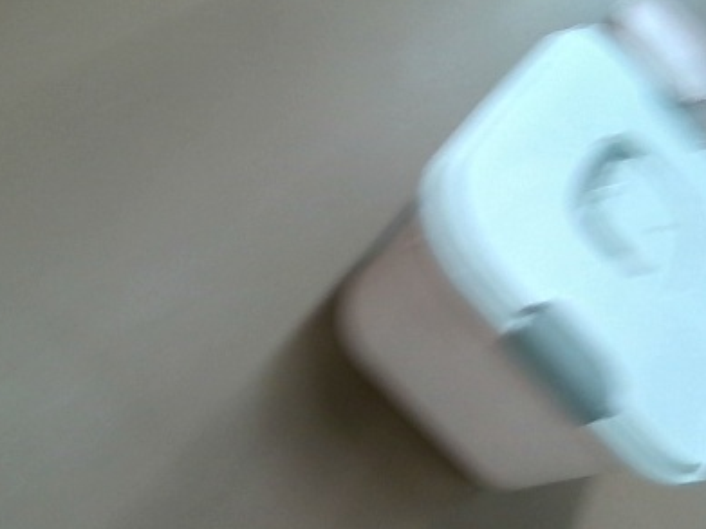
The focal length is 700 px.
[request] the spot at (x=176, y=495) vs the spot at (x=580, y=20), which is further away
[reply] the spot at (x=580, y=20)
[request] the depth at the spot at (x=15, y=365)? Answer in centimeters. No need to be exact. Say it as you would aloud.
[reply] thirty-six centimetres
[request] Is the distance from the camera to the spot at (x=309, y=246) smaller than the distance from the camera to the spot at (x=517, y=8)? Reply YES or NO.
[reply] YES
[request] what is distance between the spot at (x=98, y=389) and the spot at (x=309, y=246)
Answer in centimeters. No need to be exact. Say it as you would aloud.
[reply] nineteen centimetres
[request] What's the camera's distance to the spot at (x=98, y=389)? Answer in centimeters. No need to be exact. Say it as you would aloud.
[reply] thirty-eight centimetres
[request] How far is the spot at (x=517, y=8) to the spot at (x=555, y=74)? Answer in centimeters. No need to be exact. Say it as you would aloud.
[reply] forty-three centimetres
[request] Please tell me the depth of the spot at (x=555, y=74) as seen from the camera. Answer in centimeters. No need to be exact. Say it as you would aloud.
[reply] forty-nine centimetres
